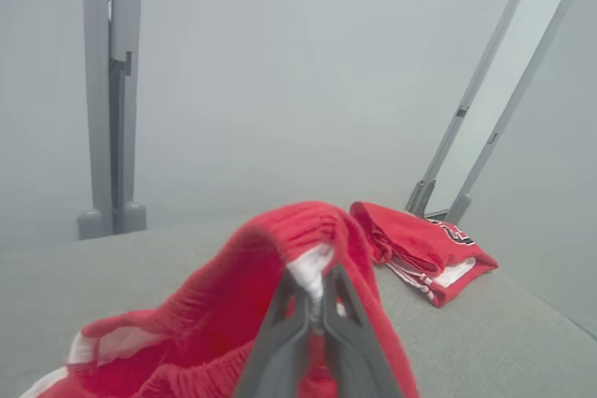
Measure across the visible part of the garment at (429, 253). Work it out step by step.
Physical span ≈ 19.3 cm
Edges: (356, 202), (469, 282)
Apparent span = √((469 - 356)² + (282 - 202)²) = 138 px
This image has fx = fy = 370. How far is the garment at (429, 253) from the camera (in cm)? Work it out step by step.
Depth = focal length · physical span / apparent span = 370 · 19.3 / 138 = 51.7 cm
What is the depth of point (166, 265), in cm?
36.9
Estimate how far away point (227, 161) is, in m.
0.740
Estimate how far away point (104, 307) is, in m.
0.301
